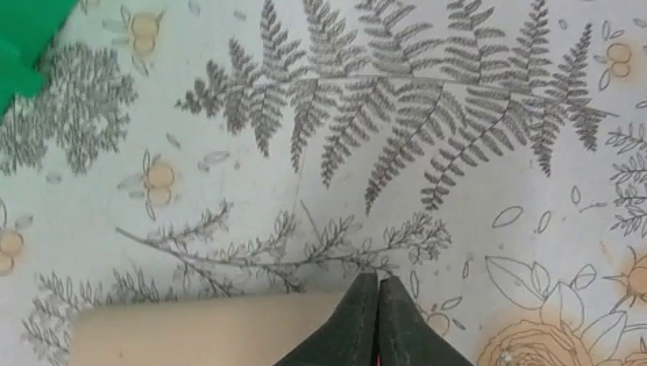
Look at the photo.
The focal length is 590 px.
Query: Estimate, in the real 3D scene, the distance from the spot at [109, 259] to the spot at [315, 361]. A rough figure will do.
Result: 156mm
Query: Quick one: depth of the spot at [333, 353]? A rough figure will do.
Result: 91mm
Query: I want to know how far the spot at [298, 237] is from the spot at [132, 46]. A rough figure will do.
Result: 99mm
Query: Depth reading at the spot at [188, 2]? A rough figure will do.
Result: 240mm
Query: Which is more close to camera, the spot at [315, 361] or the spot at [109, 259]?
Result: the spot at [315, 361]
Query: Is the gap between the camera and the spot at [132, 46] smaller than 390mm?
Result: yes
